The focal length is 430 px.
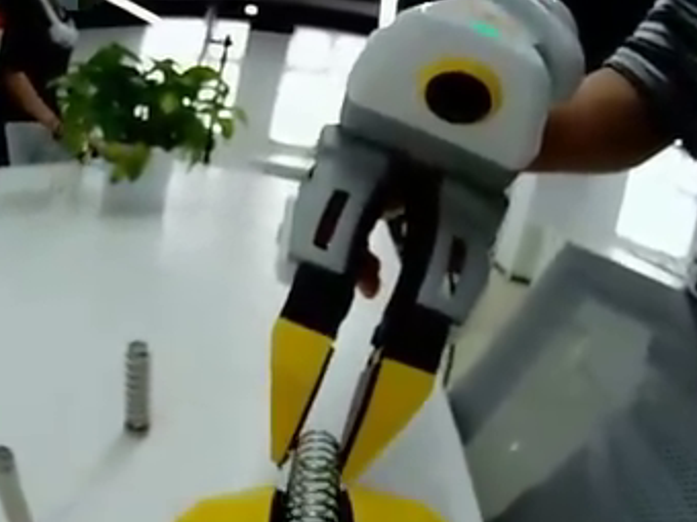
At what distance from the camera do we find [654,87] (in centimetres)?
28.0

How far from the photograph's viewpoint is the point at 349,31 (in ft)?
14.364

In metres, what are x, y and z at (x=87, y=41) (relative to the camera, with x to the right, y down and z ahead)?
(-3.099, -2.740, 4.097)

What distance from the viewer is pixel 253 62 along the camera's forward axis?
4387 millimetres

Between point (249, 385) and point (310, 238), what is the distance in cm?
18.4

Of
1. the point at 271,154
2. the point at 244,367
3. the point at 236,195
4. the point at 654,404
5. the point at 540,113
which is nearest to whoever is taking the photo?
the point at 540,113

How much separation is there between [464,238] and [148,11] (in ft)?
17.947

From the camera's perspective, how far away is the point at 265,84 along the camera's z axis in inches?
174.60

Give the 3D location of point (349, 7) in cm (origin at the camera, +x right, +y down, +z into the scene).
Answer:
(5.0, -265.3, 398.2)

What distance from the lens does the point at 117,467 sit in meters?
0.186

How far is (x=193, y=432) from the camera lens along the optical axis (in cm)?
23.3

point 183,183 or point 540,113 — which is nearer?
point 540,113

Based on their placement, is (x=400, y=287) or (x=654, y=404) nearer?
(x=400, y=287)

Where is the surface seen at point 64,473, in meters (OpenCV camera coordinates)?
(-0.144, 0.108, 0.167)

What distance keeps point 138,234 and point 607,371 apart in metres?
0.631

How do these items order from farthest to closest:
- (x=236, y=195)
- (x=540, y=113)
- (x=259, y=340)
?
(x=236, y=195), (x=259, y=340), (x=540, y=113)

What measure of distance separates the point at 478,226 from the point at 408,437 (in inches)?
6.87

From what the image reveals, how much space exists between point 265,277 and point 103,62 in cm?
56.3

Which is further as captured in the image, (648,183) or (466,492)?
(648,183)

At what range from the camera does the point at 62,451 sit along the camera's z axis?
0.596ft

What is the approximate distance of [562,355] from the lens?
30.2 cm

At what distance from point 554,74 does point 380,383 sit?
0.131m

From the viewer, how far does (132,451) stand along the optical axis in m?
0.201
